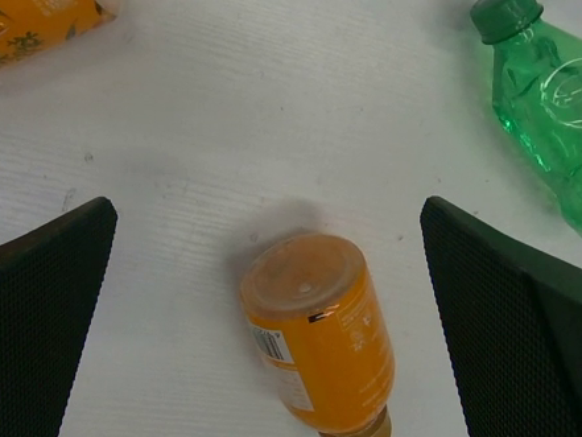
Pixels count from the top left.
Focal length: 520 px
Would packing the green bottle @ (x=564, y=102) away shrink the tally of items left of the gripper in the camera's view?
no

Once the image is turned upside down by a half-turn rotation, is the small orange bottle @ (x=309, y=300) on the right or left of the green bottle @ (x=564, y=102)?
right

